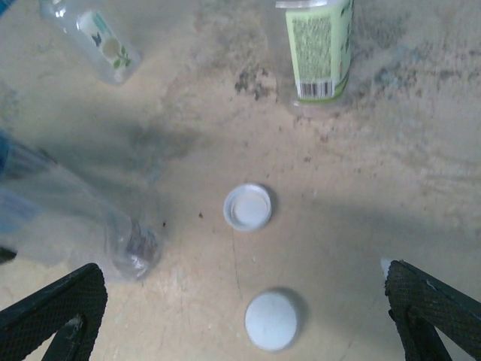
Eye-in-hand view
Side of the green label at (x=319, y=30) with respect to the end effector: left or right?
I'd say right.
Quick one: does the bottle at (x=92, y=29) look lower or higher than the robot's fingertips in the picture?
In the picture, the bottle at (x=92, y=29) appears higher than the robot's fingertips.
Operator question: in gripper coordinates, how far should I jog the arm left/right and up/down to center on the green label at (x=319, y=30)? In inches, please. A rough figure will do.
It's 2 in to the right and 3 in up in the gripper's frame.
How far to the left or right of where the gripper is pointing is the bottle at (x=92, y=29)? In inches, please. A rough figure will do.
It's 7 in to the left.
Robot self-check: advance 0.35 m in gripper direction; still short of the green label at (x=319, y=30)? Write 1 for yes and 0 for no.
0
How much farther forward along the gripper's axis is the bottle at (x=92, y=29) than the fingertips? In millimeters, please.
293 mm or so.
